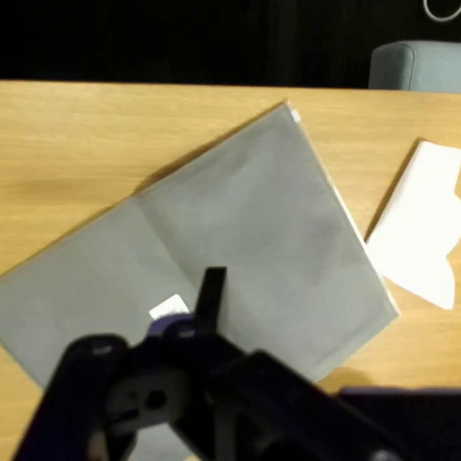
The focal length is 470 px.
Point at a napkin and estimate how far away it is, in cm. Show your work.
Pixel: (427, 218)
Edges: (406, 289), (442, 146)
Size in the image = √((442 − 406)² + (289 − 146)²) = 147 px
Actual size ≈ 15.5 cm
Distance from the camera = focal length × actual size ÷ size in the image = 470 × 15.5 ÷ 147 = 49.6 cm
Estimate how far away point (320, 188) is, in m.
0.461
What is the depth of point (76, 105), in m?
0.399
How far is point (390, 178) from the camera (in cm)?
48.5
